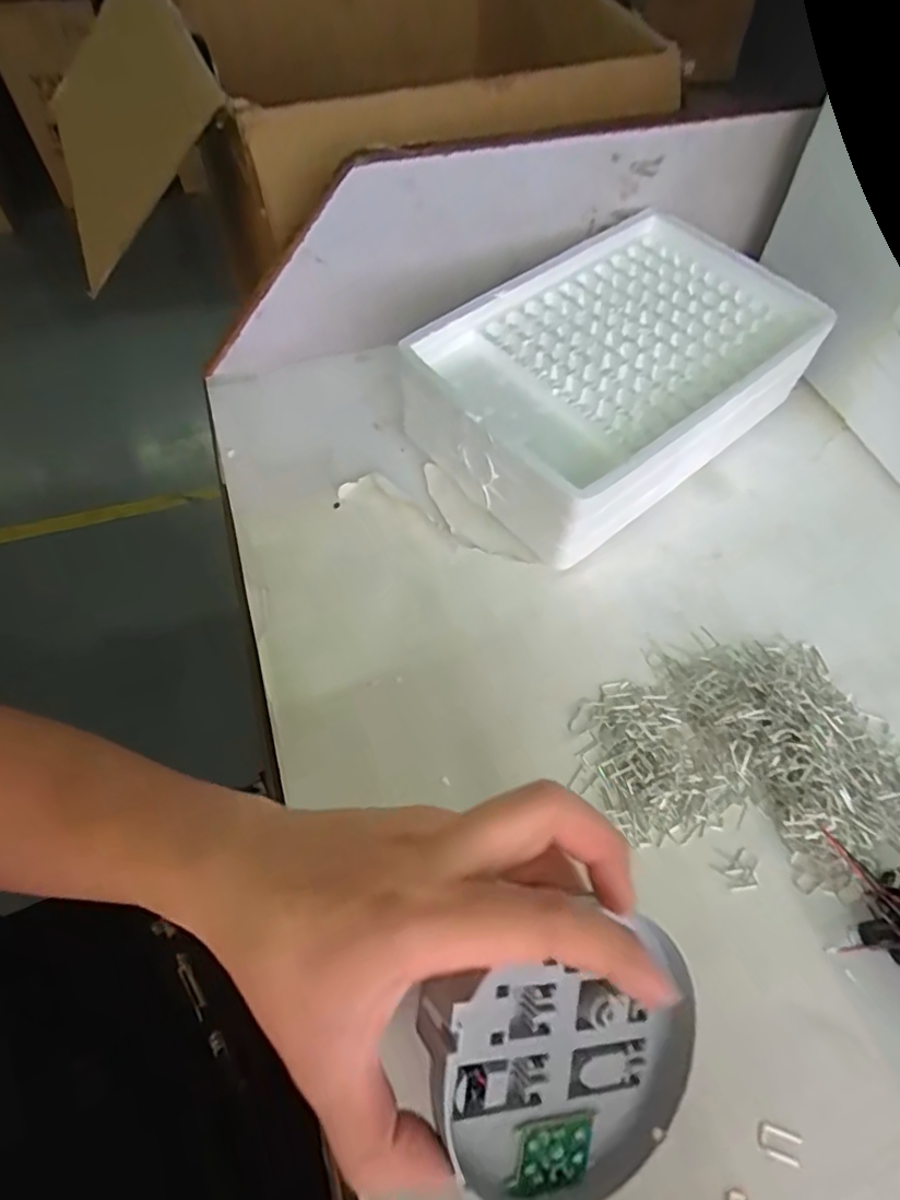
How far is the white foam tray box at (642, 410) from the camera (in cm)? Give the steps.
Endpoints: (458, 485), (752, 259)
True size ~ 24.6 cm
Apparent size = sqrt((752 - 458)**2 + (485 - 259)**2) = 371 px
Focal length ~ 650 px
Distance from the camera = focal length * true size / apparent size = 650 * 24.6 / 371 = 43.1 cm
